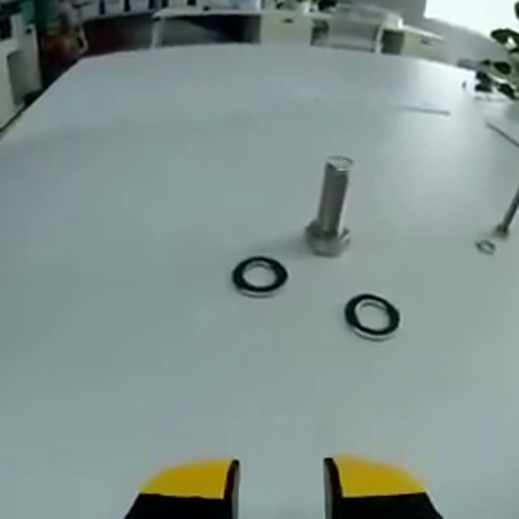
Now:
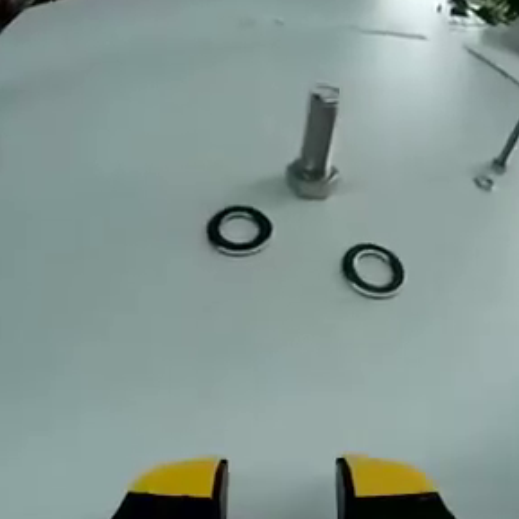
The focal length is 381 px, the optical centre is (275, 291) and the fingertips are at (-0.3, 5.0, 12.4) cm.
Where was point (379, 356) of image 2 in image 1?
[373, 389]
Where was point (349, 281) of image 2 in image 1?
[351, 324]
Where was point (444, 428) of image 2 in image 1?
[430, 454]
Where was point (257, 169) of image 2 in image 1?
[279, 227]
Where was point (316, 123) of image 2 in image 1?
[330, 188]
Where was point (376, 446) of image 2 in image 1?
[366, 453]
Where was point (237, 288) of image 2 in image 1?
[253, 325]
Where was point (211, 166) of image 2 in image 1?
[239, 222]
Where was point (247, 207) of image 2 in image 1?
[268, 258]
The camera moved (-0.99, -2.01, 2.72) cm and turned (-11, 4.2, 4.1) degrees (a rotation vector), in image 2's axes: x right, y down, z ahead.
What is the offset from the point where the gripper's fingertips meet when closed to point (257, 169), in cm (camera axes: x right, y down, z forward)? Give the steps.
Same point in image 1: (279, 227)
Lens distortion: too large to triangulate
Estimated depth ≈ 24.5 cm
Right of the camera ≈ -1.2 cm
Down from the camera ≈ -8.1 cm
From the fingertips = (right, down, depth) − fingertips = (-1.2, -8.1, 24.5) − (-0.3, 5.0, 12.4) = (-0.9, -13.1, 12.1) cm
Would closing now pinch that exact spot? no
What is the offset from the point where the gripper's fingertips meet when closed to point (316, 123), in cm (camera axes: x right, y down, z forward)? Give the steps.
Same point in image 1: (330, 188)
Lens distortion: too large to triangulate
Estimated depth ≈ 19.4 cm
Right of the camera ≈ 2.3 cm
Down from the camera ≈ -9.2 cm
From the fingertips = (right, down, depth) − fingertips = (2.3, -9.2, 19.4) − (-0.3, 5.0, 12.4) = (2.6, -14.2, 7.0) cm
Would closing now pinch that exact spot? no
